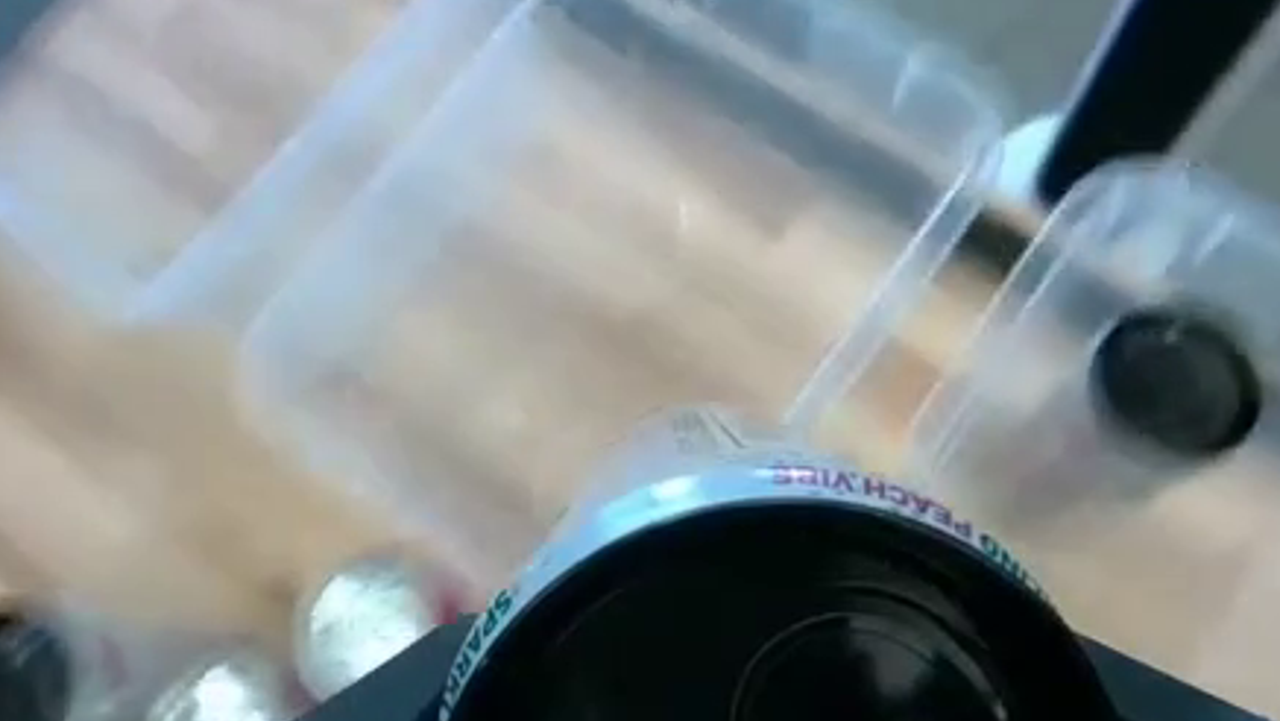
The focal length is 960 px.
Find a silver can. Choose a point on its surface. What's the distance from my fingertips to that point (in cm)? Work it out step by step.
Where the fingertips would meet: at (767, 670), depth ≈ 10.9 cm
Silver can: at (376, 605), depth ≈ 35.5 cm
Forward = object depth - fingertip depth = 35.5 - 10.9 = 24.6 cm
Right of the fingertips ≈ -12.2 cm
Down from the fingertips ≈ 1.8 cm
Distance = √(forward² + right² + down²) = √(24.6² + (-12.2)² + 1.8²) = 27.5 cm
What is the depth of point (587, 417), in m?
0.491
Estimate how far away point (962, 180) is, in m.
0.494
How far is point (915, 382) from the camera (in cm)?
48.0
